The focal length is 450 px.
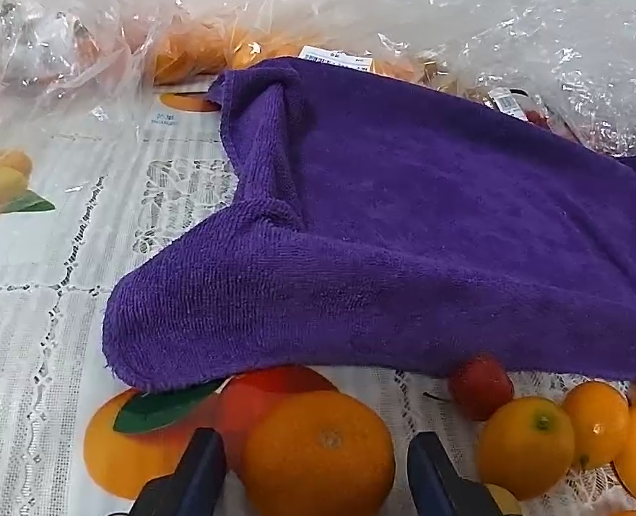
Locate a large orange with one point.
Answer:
[318, 463]

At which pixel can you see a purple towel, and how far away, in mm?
(432,232), 219 mm

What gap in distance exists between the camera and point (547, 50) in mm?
366

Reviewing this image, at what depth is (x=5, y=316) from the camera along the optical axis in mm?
133

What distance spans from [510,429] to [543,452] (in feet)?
0.04

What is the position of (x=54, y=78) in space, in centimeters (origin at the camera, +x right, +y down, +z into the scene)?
(-16.1, -11.9, 22.6)

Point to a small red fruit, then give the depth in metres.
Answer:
[481, 387], 0.135 metres

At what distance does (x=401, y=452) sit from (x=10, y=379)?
0.13 metres

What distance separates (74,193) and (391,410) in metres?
0.17

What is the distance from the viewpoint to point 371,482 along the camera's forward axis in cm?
9.6

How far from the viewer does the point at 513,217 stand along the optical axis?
0.833 feet

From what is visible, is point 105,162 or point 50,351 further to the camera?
point 105,162

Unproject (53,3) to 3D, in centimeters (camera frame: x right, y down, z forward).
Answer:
(-17.3, -18.0, 22.3)

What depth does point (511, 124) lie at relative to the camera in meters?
0.32

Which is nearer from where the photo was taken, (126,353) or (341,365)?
(126,353)

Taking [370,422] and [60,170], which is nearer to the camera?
[370,422]

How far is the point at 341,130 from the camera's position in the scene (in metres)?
0.29

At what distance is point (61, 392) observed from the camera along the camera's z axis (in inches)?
4.62

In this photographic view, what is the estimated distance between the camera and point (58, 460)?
0.333 feet

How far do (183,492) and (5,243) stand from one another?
14.6 centimetres
